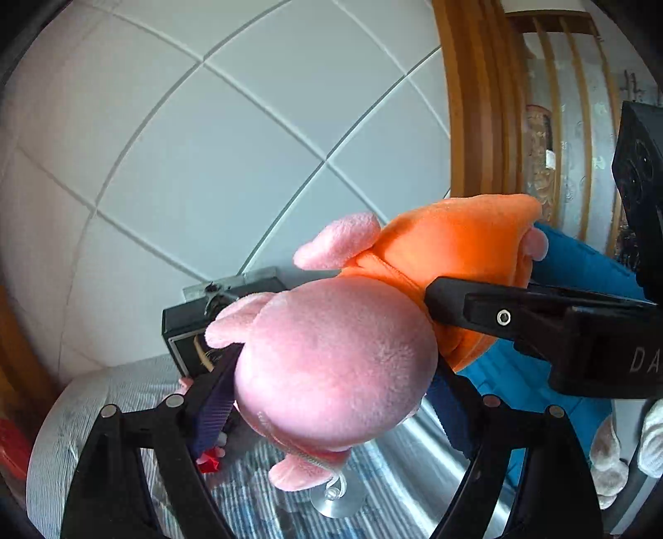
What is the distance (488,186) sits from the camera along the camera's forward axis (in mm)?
705

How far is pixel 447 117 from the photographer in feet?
2.278

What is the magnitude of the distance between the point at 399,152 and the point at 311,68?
353 millimetres

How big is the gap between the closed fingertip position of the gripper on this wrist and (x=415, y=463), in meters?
0.354

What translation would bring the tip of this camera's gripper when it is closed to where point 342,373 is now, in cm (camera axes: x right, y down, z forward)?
(0.4, -0.5, -5.3)

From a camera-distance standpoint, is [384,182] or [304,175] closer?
[304,175]

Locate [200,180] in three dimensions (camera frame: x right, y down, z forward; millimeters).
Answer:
(-290, -221, 485)

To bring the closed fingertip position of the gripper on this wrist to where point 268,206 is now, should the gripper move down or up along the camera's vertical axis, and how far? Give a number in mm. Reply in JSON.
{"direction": "up", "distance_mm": 211}

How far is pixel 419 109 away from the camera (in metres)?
0.642

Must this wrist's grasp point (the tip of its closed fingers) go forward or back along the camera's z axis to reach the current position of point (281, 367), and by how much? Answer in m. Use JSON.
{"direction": "back", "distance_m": 0.051}

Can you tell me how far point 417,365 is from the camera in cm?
8.3

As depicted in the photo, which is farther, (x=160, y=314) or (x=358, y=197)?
(x=358, y=197)

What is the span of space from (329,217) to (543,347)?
2.070ft

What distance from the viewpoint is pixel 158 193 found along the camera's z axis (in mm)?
450

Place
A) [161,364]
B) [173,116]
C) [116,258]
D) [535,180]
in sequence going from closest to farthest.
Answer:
[173,116], [116,258], [161,364], [535,180]

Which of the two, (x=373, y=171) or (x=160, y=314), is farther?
(x=373, y=171)

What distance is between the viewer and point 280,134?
52.1 centimetres

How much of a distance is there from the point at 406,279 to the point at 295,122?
0.569 meters

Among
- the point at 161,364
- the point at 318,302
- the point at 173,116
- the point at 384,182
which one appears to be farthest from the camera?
the point at 384,182

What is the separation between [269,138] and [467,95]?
0.636 meters

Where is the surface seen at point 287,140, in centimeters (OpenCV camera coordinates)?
(-10.2, -33.1, 53.5)

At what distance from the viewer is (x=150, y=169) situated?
420 millimetres

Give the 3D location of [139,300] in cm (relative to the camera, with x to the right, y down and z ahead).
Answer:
(-48.0, 5.1, 50.6)

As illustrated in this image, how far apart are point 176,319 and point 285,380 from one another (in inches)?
17.79

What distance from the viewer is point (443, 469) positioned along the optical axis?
0.979 feet

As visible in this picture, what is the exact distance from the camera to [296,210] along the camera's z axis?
0.614 m

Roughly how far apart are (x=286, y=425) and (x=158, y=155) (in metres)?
0.594
